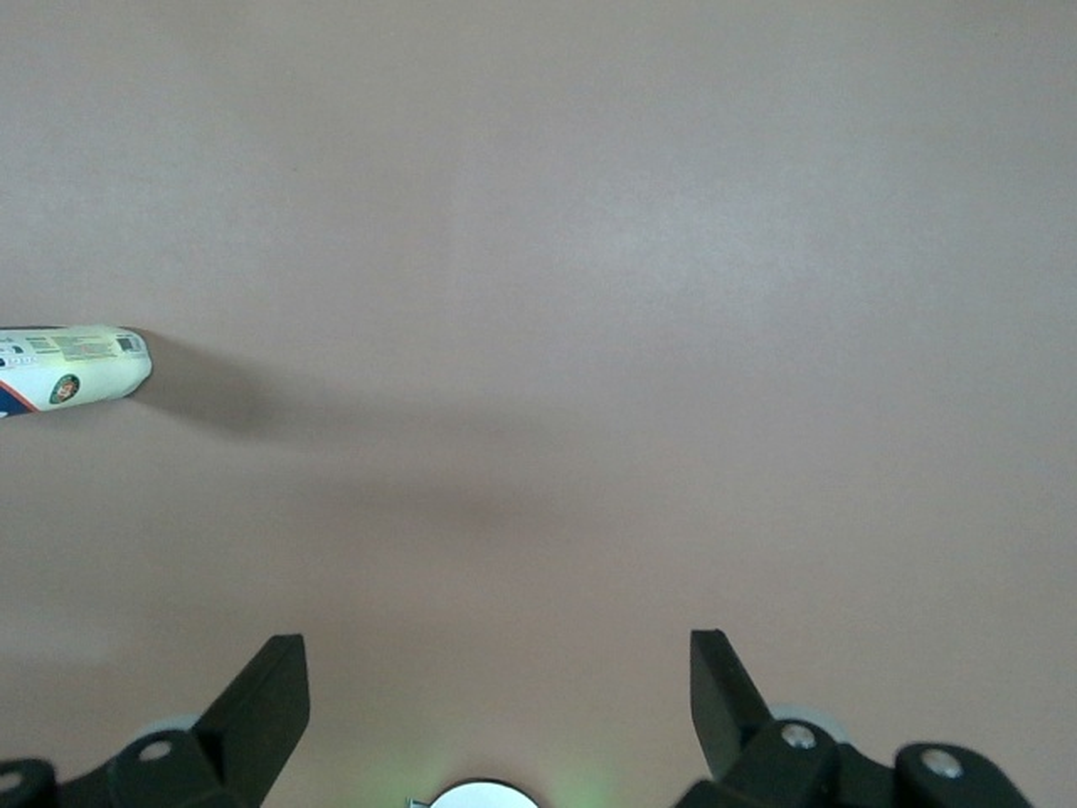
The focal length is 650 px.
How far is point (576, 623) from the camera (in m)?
0.672
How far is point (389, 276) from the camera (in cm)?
63.3
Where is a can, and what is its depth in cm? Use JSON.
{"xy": [54, 366], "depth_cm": 53.7}
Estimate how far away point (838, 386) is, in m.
0.623
